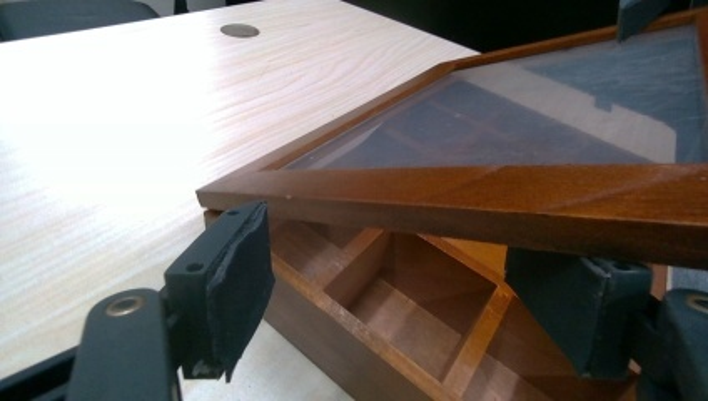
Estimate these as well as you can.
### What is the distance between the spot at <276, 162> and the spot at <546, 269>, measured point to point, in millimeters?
151 millimeters

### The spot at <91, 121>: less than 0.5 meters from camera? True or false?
true

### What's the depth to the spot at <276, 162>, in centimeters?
20.0 centimeters

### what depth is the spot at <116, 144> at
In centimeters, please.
27.5 centimeters

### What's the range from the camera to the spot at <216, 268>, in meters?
0.073 meters

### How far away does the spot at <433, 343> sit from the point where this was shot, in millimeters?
193 millimeters

